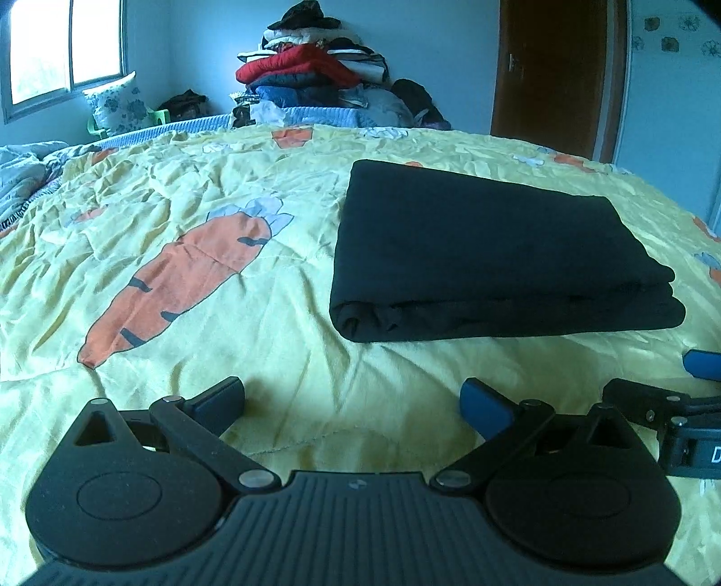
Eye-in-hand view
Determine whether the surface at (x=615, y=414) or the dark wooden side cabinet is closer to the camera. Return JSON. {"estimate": null}
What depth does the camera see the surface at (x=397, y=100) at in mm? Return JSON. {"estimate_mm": 1821}
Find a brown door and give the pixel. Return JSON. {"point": [554, 72]}
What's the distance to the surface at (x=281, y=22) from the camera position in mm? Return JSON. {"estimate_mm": 1501}
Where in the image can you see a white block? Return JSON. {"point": null}
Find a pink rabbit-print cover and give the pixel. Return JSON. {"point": null}
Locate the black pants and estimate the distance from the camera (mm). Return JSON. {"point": [487, 253], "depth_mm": 208}
